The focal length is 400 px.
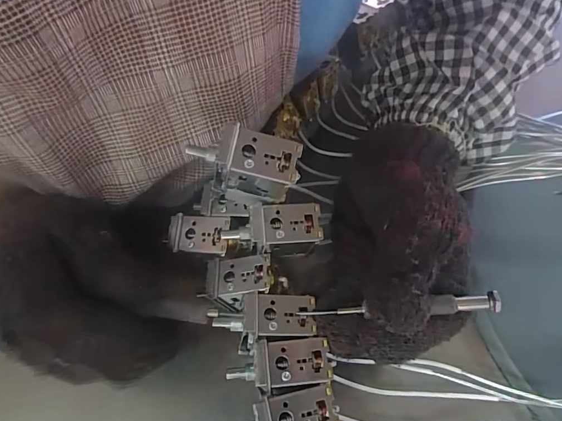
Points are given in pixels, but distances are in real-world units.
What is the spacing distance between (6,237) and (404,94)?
0.231 m

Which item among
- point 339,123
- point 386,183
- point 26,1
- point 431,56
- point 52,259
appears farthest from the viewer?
point 339,123

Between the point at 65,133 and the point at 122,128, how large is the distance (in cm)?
2.7

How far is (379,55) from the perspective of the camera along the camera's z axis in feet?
1.181

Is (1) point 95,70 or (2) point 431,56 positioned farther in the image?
(2) point 431,56

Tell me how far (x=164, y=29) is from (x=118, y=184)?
9.1cm

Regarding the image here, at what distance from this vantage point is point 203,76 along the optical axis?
0.201 metres

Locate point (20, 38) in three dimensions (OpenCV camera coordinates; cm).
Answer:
(-9.7, -6.3, 15.0)

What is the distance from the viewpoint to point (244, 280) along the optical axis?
216mm

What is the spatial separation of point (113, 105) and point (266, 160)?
85 millimetres

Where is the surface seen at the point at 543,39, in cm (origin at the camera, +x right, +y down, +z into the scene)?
(15.5, -10.1, 24.0)

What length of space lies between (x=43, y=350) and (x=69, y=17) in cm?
13.5

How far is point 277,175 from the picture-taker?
186 mm

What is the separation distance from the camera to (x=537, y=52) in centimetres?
24.3

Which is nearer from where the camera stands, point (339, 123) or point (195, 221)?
point (195, 221)

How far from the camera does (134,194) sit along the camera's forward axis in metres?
0.232

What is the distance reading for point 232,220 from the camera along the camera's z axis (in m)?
0.228

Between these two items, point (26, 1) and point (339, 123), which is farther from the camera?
point (339, 123)

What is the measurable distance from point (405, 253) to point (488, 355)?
12.7cm

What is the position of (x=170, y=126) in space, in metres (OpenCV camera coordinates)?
(-0.059, -0.044, 0.213)

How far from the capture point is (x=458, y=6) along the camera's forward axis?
24.8 centimetres

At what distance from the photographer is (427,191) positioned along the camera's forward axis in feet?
0.666

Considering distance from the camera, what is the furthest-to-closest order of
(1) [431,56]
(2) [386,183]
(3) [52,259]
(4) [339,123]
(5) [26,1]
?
(4) [339,123] → (1) [431,56] → (2) [386,183] → (3) [52,259] → (5) [26,1]
